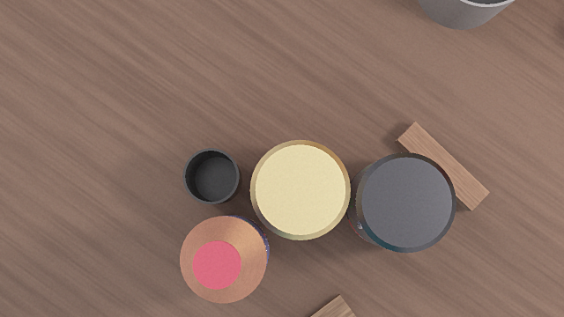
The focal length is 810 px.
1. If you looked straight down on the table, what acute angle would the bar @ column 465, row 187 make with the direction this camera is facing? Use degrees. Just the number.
46
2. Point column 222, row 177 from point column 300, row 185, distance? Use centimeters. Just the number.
12.5
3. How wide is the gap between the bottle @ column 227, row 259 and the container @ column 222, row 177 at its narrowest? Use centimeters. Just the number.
1.0
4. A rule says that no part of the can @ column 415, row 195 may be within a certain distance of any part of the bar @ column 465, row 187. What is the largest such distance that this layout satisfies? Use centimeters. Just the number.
0.6
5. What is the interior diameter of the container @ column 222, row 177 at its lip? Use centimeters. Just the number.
4.0
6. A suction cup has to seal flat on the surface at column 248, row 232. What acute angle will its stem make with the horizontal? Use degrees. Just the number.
24
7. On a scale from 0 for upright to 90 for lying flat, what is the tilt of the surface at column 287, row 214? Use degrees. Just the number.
90
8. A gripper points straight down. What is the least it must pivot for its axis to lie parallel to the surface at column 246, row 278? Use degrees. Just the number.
24
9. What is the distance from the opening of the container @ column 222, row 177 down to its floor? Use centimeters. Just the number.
6.4
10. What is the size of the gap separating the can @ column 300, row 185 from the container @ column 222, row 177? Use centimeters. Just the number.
1.1
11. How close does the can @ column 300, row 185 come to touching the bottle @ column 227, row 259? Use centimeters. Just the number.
0.6
